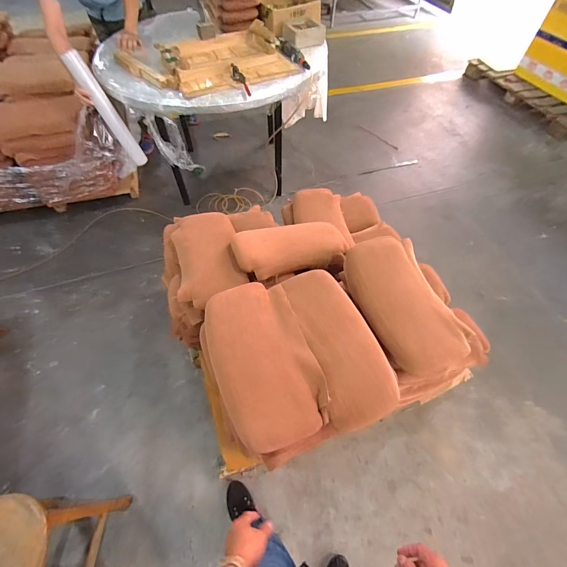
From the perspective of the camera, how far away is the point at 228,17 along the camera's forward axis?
162.3 cm

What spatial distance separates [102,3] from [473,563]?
9.796 ft

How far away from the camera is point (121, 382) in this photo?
144.2cm

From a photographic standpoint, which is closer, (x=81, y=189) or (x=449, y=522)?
(x=449, y=522)

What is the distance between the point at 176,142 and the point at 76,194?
829mm

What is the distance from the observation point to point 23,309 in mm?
1681

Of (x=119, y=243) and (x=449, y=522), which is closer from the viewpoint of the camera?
(x=449, y=522)

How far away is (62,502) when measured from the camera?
1.212 m

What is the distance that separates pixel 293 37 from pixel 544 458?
7.134 feet

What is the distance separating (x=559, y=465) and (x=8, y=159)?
289.4 cm

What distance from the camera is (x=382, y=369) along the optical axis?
2.625ft

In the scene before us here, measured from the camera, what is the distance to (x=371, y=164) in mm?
2465

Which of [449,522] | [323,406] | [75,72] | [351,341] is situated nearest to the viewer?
[323,406]

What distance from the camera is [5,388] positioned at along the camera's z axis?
4.925 feet

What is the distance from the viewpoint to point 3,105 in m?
1.580

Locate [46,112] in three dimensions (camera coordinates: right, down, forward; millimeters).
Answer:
(-1333, -962, 1769)

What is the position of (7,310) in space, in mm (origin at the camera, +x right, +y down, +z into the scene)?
(-1470, 143, 1679)

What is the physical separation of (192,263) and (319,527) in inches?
42.21

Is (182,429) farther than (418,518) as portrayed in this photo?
Yes

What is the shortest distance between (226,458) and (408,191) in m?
1.914

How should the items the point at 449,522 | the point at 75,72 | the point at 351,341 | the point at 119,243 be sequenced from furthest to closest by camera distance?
1. the point at 119,243
2. the point at 75,72
3. the point at 449,522
4. the point at 351,341

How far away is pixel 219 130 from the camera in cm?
235.9

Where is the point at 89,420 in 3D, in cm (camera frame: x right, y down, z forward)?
(-84.9, 59.7, 137.8)
